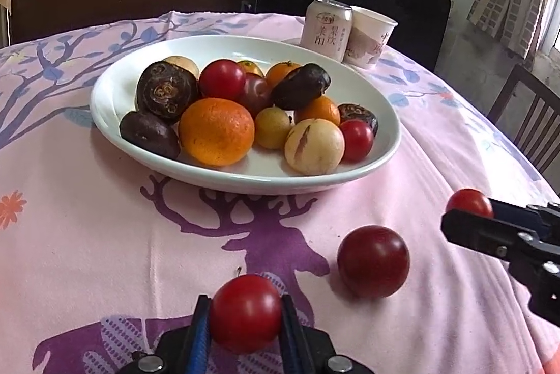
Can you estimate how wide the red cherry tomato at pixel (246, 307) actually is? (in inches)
About 1.0in, judging by the image.
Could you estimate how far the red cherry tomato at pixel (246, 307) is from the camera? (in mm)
Maybe 106mm.
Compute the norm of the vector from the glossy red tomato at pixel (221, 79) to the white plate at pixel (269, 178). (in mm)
Straight line: 81mm.
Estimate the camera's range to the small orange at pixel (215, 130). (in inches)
It's roughly 6.8in from the lens.
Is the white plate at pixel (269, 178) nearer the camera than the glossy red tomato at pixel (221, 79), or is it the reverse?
the white plate
